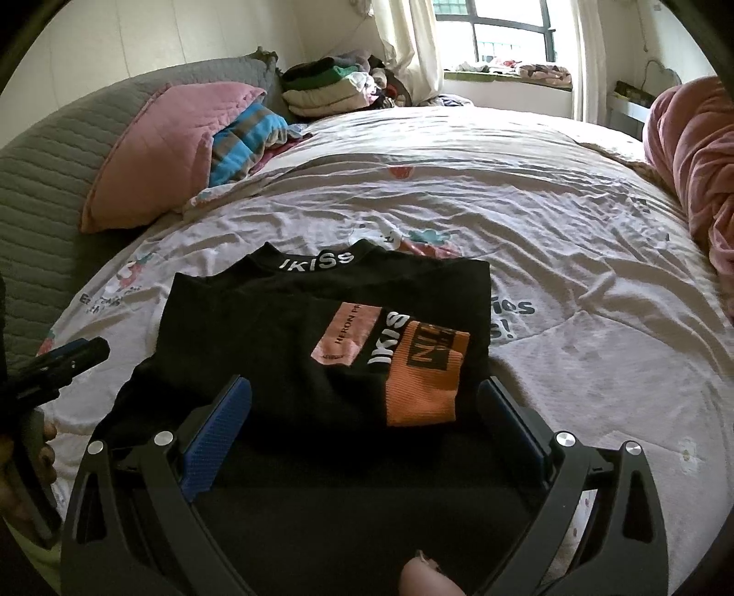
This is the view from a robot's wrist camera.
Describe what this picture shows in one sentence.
A black garment with white lettering and an orange ribbed part lies folded on a bed with a patterned sheet, seen between the jaws of a gripper, with pillows, piled clothes and a window in the background.

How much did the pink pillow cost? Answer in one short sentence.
I can't tell the pillow's price from the photo.

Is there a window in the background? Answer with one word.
Yes

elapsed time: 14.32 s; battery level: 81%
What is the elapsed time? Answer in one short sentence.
The elapsed time is 14.32 s.

How long would a straight line from the orange cuff at 422,381 to the spot at pixel 445,82 be?
about 270.8 centimeters

